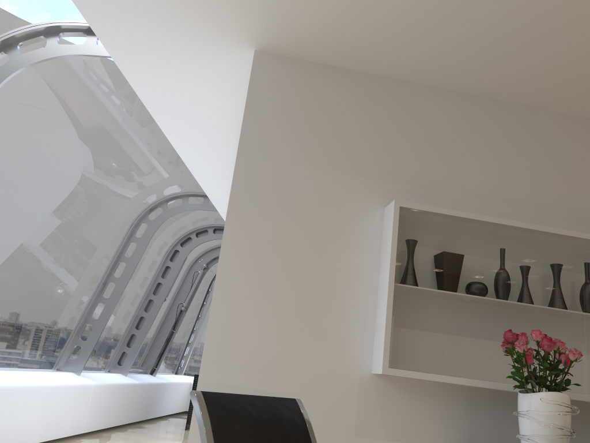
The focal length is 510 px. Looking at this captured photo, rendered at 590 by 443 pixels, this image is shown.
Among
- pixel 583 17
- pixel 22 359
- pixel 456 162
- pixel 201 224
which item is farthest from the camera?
pixel 201 224

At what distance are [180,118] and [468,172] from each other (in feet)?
7.48

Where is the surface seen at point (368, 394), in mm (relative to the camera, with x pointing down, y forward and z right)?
(904, 2669, 384)

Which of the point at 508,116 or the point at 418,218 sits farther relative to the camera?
the point at 508,116

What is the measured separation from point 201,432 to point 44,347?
16.3ft

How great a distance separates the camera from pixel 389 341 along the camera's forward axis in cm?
259

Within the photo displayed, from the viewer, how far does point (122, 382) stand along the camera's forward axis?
24.1 ft

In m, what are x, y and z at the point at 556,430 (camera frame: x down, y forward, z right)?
(0.89, 2.19, 1.12)

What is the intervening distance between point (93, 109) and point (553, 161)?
3.88 m

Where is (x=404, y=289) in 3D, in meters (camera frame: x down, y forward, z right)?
(0.35, 2.67, 0.57)

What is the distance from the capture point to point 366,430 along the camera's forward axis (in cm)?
262

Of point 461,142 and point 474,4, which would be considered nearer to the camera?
point 474,4

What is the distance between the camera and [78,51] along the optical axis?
364cm

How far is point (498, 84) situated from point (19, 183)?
406cm

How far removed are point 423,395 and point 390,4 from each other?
2.04m

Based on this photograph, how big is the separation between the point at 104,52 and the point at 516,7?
8.81 ft

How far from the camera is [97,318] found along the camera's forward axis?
698 centimetres

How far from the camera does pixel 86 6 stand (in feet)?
9.53

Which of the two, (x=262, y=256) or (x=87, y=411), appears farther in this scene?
(x=87, y=411)

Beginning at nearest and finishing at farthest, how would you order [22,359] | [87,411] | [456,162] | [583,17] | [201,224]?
[583,17], [456,162], [22,359], [87,411], [201,224]

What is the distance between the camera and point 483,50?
2.84m

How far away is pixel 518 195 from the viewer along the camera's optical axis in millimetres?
3124

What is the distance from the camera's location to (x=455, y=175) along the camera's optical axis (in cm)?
309
